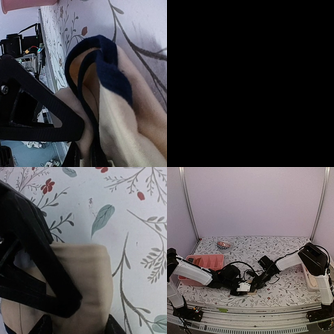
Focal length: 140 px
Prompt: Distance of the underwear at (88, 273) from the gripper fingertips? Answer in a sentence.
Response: The underwear at (88, 273) is located 39 millimetres from the end effector's fingertips.

